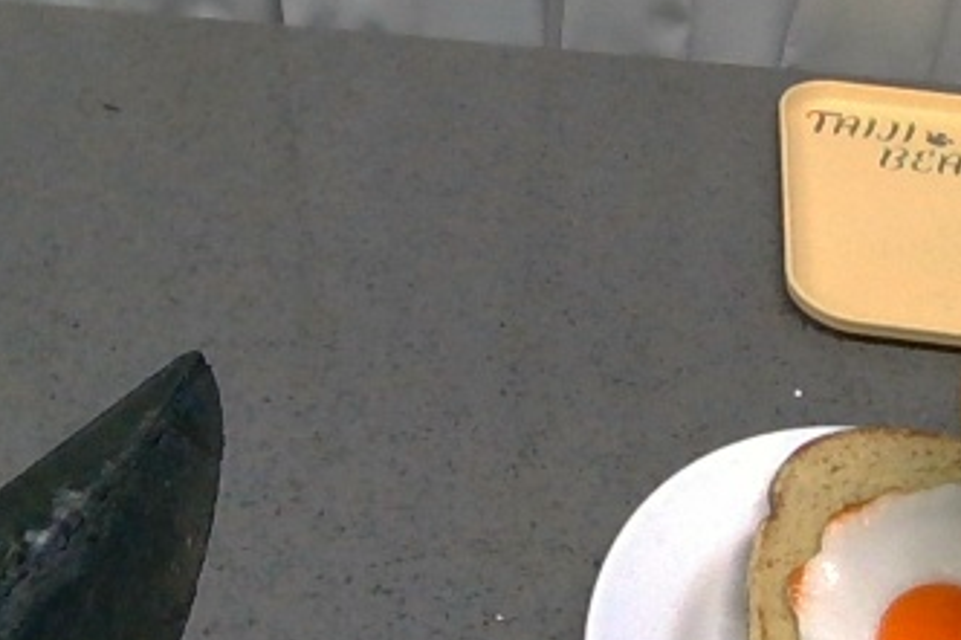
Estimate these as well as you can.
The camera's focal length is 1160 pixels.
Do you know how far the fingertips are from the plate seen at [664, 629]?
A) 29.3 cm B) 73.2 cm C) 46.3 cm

A

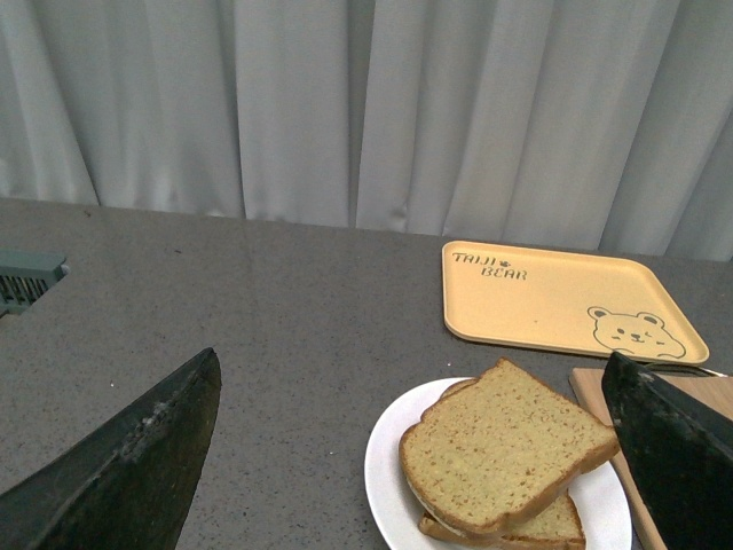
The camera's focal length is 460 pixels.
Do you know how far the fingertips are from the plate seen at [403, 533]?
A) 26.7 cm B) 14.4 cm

A

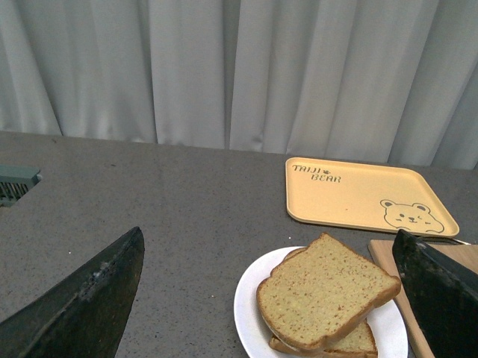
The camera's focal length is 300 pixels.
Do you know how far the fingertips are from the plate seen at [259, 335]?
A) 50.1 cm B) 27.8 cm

B

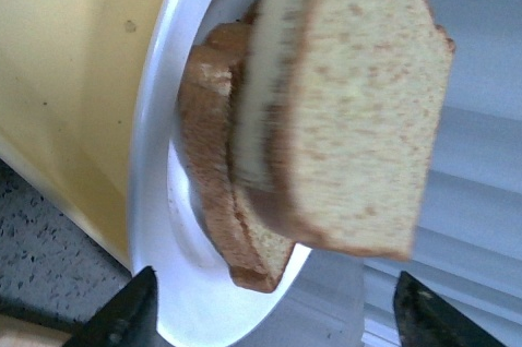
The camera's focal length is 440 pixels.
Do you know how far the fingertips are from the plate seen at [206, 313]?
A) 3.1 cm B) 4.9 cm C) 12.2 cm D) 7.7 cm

D

